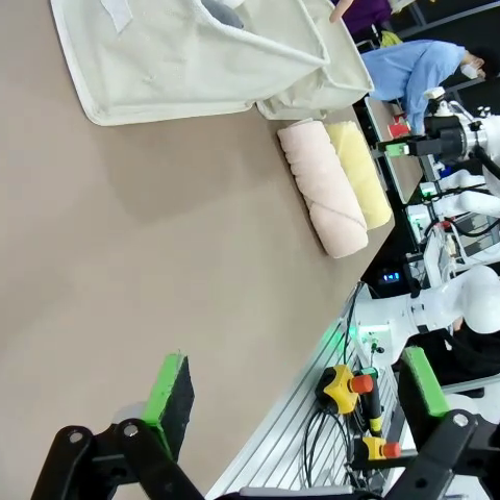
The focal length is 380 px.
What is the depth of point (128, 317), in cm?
26.5
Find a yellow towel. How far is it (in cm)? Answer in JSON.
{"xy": [347, 138], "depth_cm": 67.2}
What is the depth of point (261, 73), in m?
0.348
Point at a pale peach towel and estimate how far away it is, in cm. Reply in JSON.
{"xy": [338, 219], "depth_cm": 55.3}
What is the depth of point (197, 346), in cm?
31.8
